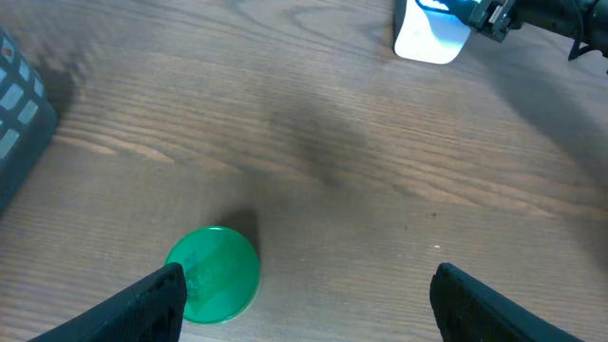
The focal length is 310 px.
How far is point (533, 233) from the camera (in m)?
0.348
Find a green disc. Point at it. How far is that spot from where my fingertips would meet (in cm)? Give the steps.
Where the fingertips would meet: at (303, 280), depth ≈ 9.5 cm
Green disc: at (214, 253), depth ≈ 21.1 cm
Ahead = object depth − fingertip depth = 21.1 − 9.5 = 11.6 cm
Right of the fingertips ≈ -6.2 cm
Down from the fingertips ≈ 2.2 cm
Distance = √(ahead² + right² + down²) = √(11.6² + (-6.2)² + 2.2²) = 13.3 cm
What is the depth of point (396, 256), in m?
0.316
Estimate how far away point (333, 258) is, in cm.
30.6
